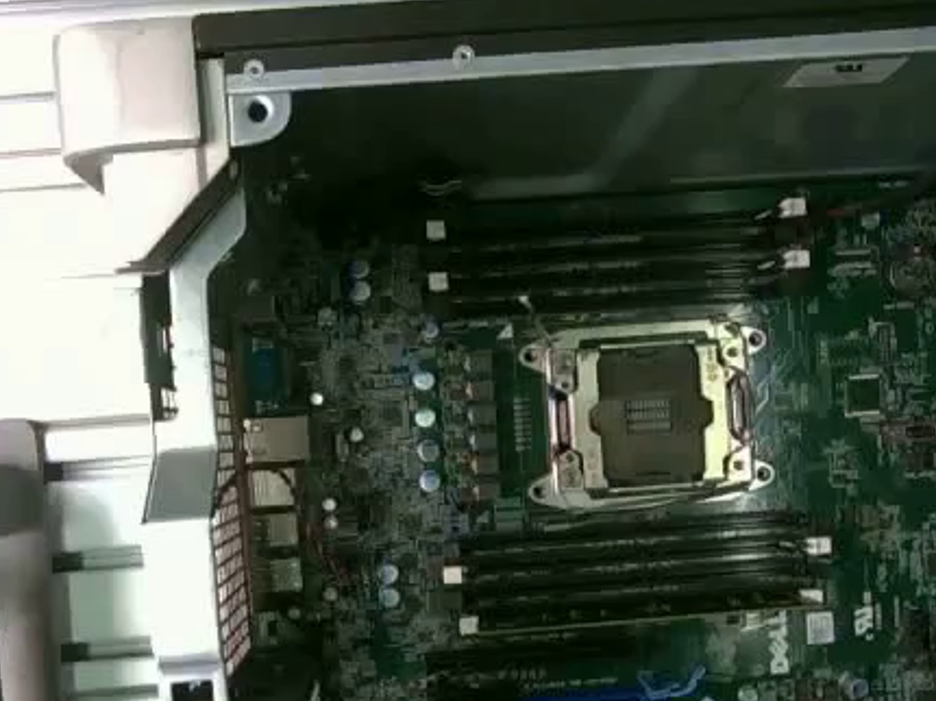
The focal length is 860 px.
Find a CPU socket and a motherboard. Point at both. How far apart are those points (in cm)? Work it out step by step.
CPU socket: at (651, 408), depth ≈ 35.2 cm
Motherboard: at (627, 462), depth ≈ 35.3 cm
Gap across the image ≈ 2.4 cm
Depth gap = 35.3 - 35.2 = 0.1 cm
Straight-line distance = √(gap across the image² + depth gap²) = √(2.4² + 0.1²) = 2.4 cm
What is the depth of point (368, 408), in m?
0.35
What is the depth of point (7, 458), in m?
0.37
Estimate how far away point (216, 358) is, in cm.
22.6
